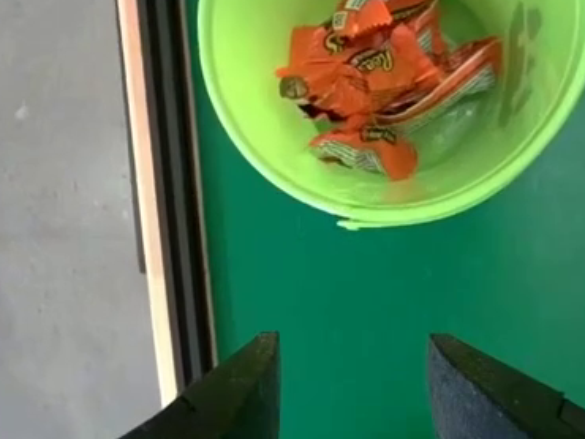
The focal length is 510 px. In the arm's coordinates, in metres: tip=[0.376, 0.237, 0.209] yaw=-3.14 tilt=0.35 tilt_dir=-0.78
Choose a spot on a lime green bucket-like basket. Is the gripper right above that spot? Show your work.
Lime green bucket-like basket: at (538, 10)
Spot straight below the gripper: (415, 262)
Gap right in the picture ≈ 0.054 m
Gap up in the picture ≈ 0.117 m
Picture right, in the arm's axes = (cos(yaw), sin(yaw)) = (cos(-3.14), sin(-3.14)) = (-1.000, -0.002)
Picture up, in the arm's axes = (-sin(yaw), cos(yaw)) = (0.002, -1.000)
Move = gap right * picture right + gap up * picture up = 0.054 * (-1.000, -0.002) + 0.117 * (0.002, -1.000) = (-0.054, -0.117) m
Target = tip + move = (0.376, 0.237) + (-0.054, -0.117) = (0.322, 0.120) m
Length of the move = sqrt((-0.054)^2 + (-0.117)^2) = 0.129 m
Lined up (within 0.02 m)? 0.129 >= 0.02, so no
